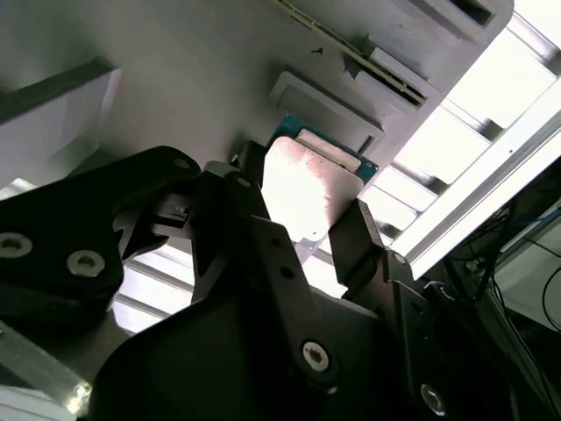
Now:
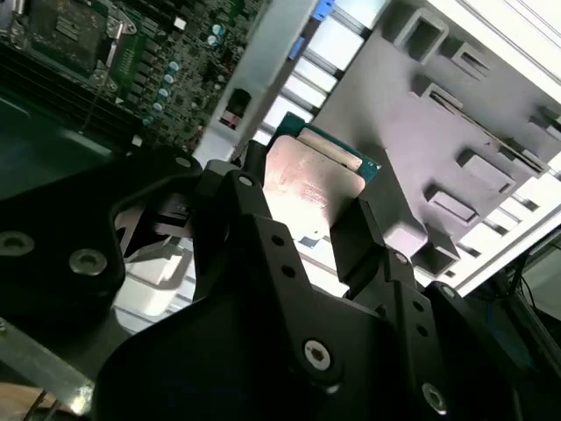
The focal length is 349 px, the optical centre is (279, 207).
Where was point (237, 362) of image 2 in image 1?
on the gripper
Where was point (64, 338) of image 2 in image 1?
on the gripper
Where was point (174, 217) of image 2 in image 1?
on the gripper
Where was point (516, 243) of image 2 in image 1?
[421, 251]
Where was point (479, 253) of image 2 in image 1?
hidden
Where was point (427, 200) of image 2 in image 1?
hidden
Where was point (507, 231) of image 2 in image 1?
[401, 232]
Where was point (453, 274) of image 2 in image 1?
hidden
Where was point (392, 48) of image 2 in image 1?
out of view
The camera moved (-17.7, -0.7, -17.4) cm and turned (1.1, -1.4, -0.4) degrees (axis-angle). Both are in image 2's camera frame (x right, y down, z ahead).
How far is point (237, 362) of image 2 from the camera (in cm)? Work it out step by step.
Match in image 1: it moves with the camera, so can't triangulate
Depth by eye ≈ 6.5 cm
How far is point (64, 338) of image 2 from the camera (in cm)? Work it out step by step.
Match in image 1: it moves with the camera, so can't triangulate
Depth by eye ≈ 6.1 cm
